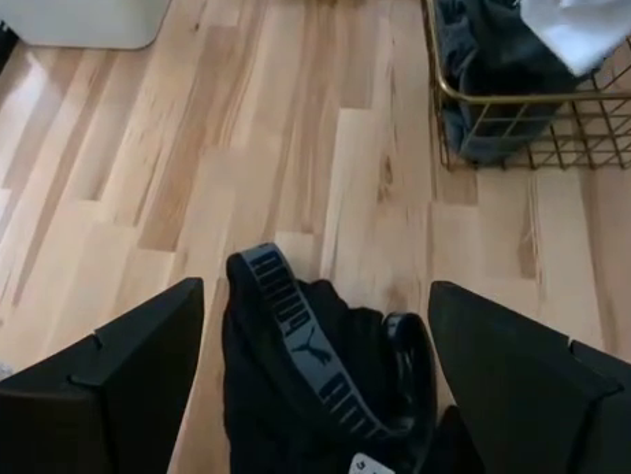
how far till the fingertips are even with the dark grey cloth seen at (498, 62)
Give it in m. No need to be exact. Use a full sentence.
Answer:
Measured along the approach axis, the fingertips are short of the dark grey cloth seen at (498, 62) by 0.30 metres.
Distance from the end of the fingers to the black garment seen at (289, 439), please. Give it in m. No need to be exact. Use a full sentence.
Answer:
The separation between the fingertips and the black garment seen at (289, 439) measures 0.23 metres.
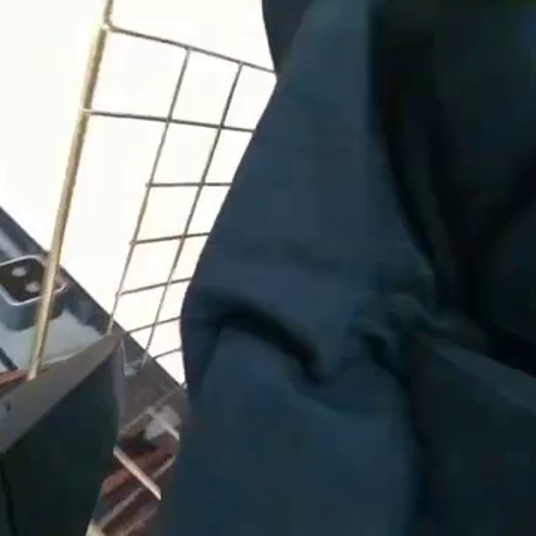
Distance from the end of the fingers to the dark cloth seen at (503, 414), please. Give it in m. No need to be exact. Use a full sentence.
Answer:
The separation between the fingertips and the dark cloth seen at (503, 414) measures 0.05 metres.
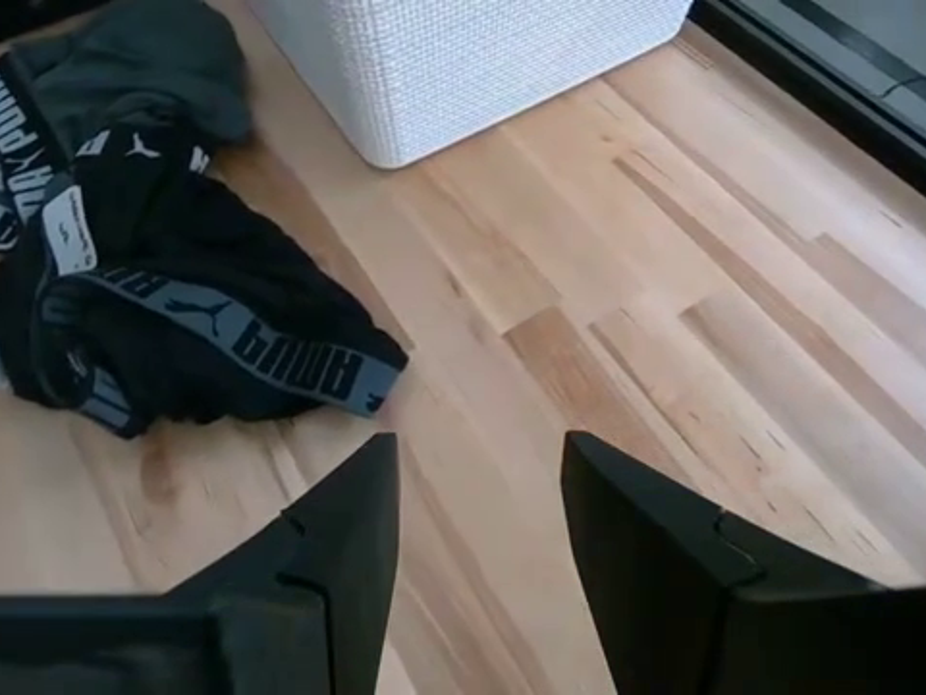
Distance from the end of the fingers to the white printed label seen at (64, 222), please. Give it in m. No need to be exact. Use a full sentence.
Answer:
The separation between the fingertips and the white printed label seen at (64, 222) measures 0.34 metres.
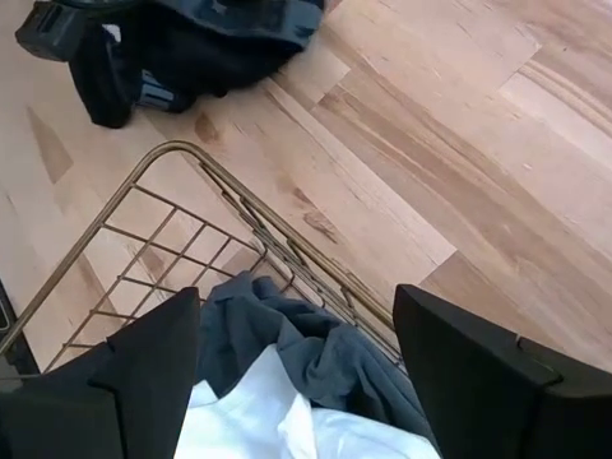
Distance from the end of the fingers to the dark grey garment seen at (341, 370), please. Give it in m. No need to be exact. Use a full sentence.
Answer:
The separation between the fingertips and the dark grey garment seen at (341, 370) measures 0.12 metres.
